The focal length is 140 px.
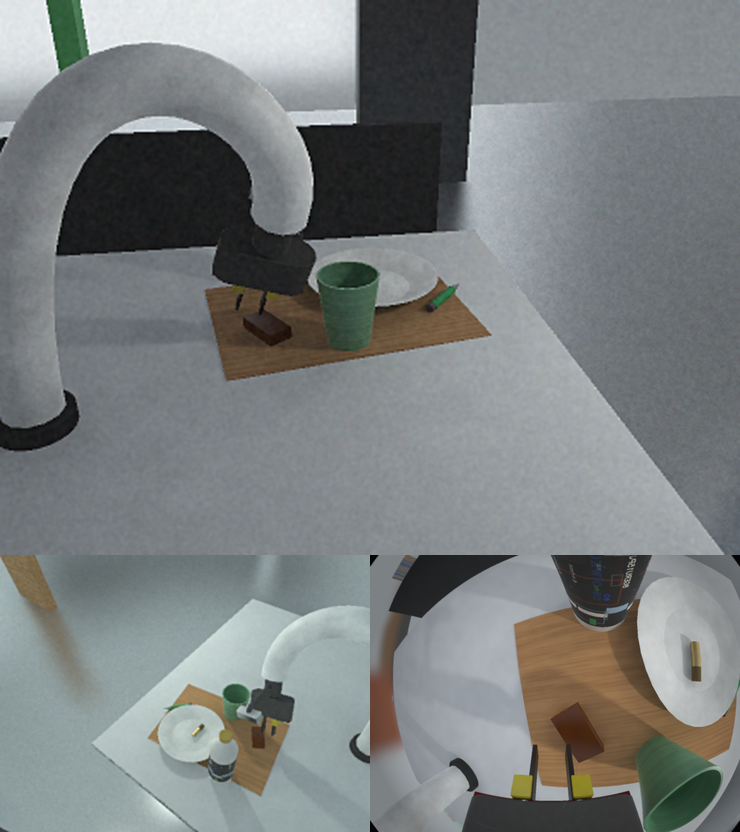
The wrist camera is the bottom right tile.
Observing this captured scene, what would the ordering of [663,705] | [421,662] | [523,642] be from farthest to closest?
1. [421,662]
2. [523,642]
3. [663,705]

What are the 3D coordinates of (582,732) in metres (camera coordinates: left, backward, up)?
(-0.030, -0.150, -0.043)

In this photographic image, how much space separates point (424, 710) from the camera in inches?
11.58

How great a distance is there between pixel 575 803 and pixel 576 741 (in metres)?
0.09

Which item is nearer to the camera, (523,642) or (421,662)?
(523,642)

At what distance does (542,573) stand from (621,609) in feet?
0.51

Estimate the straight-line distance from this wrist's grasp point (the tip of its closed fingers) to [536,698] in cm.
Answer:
7.3

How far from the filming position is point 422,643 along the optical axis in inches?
10.96

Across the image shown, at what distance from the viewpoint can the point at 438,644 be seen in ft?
0.80

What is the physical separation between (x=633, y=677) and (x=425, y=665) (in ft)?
1.60

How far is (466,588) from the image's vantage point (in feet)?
0.68

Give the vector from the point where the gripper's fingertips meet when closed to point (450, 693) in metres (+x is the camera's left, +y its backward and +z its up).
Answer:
(0.215, -0.106, 0.058)

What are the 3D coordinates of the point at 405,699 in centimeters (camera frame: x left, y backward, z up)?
(67.2, -36.8, -2.9)

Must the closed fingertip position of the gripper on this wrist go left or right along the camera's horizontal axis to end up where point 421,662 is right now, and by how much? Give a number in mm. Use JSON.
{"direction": "left", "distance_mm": 406}

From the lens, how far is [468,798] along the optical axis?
28.0 centimetres

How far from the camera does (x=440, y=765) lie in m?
0.30

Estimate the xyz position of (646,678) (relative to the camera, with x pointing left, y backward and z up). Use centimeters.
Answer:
(-10.9, -14.0, 1.7)

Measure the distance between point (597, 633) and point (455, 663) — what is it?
10.24 inches

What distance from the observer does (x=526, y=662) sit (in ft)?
0.59

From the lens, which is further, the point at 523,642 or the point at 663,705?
the point at 523,642

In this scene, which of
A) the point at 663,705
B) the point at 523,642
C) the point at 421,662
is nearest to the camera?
the point at 663,705

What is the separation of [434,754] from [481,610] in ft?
1.49

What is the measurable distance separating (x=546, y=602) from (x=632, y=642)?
0.13 meters

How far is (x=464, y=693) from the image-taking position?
0.22 m

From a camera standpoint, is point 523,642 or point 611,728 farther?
point 523,642

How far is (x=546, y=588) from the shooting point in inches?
6.43
